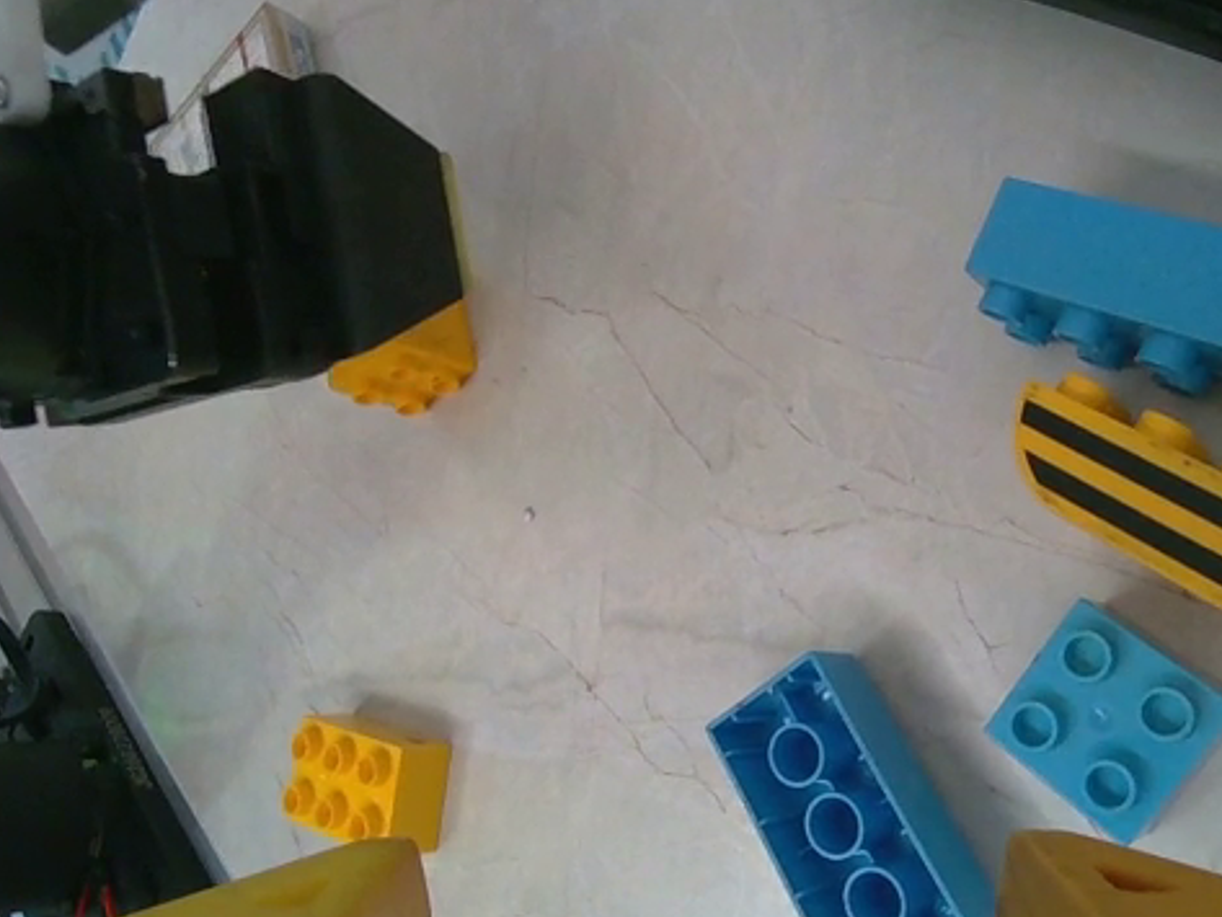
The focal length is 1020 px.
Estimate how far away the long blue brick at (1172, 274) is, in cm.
16.7
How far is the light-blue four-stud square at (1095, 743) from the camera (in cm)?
18.2
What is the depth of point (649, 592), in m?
0.27
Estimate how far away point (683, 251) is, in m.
0.27
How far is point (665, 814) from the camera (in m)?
0.25
